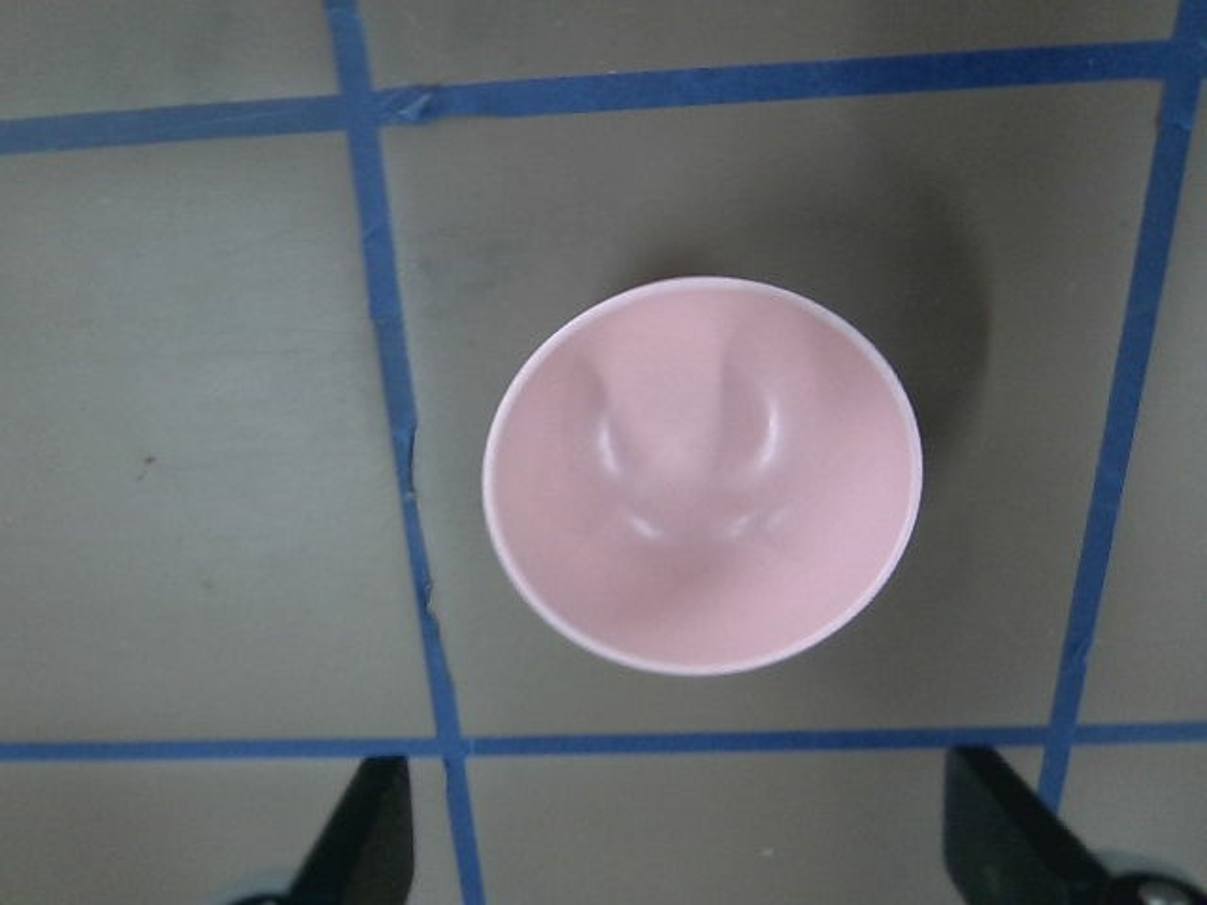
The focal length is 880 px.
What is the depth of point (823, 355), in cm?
24.6
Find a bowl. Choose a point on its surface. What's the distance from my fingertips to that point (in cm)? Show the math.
Where the fingertips would meet: pixel (672, 770), depth ≈ 16.0 cm
Bowl: pixel (702, 466), depth ≈ 29.3 cm
Forward = object depth - fingertip depth = 29.3 - 16.0 = 13.3 cm
Right of the fingertips ≈ 2.0 cm
Down from the fingertips ≈ -5.4 cm
Total distance = sqrt(forward^2 + right^2 + down^2) = sqrt(13.3^2 + 2.0^2 + (-5.4)^2) = 14.5 cm
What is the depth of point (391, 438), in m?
0.298
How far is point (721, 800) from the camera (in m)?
0.352
